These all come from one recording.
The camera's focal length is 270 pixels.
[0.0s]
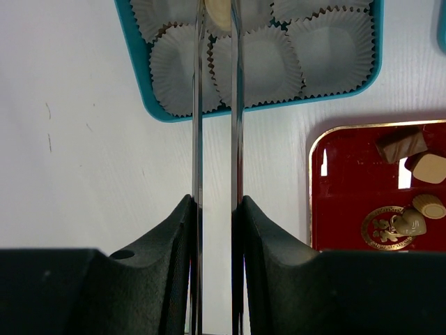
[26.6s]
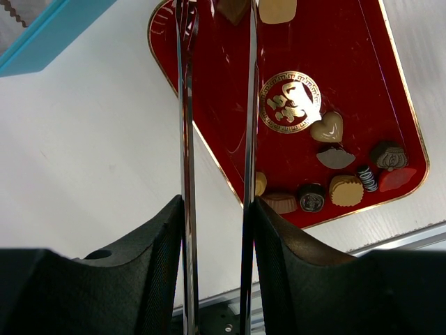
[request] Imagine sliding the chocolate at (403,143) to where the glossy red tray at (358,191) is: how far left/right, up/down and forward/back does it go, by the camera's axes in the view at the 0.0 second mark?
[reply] 1.9 cm to the left, then 4.5 cm down, then 4.1 cm forward
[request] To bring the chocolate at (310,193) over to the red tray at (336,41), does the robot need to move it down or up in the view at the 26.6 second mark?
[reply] Up
